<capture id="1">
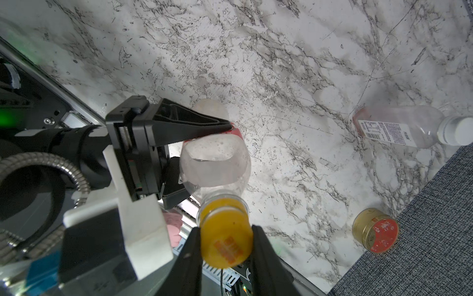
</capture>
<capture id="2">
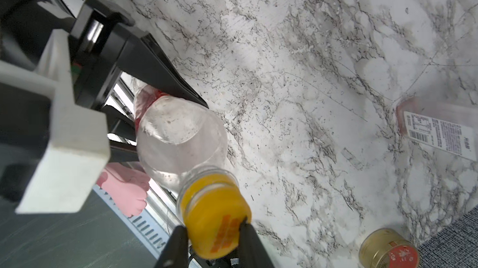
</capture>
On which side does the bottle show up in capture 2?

right

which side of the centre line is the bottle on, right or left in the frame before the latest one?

right

